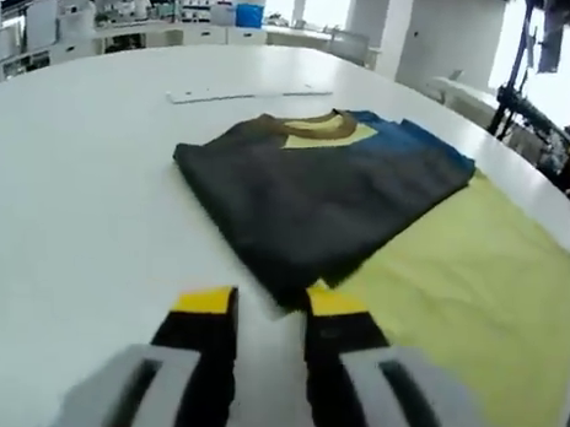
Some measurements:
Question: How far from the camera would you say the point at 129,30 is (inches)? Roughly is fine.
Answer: roughly 60 in

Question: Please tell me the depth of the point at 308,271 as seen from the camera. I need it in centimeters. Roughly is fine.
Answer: roughly 14 cm

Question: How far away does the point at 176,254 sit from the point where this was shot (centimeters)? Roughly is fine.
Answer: roughly 14 cm

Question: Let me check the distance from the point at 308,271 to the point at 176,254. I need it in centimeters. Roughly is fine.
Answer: roughly 8 cm

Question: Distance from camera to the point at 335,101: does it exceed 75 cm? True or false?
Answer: false

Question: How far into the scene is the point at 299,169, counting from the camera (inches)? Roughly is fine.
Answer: roughly 8 in

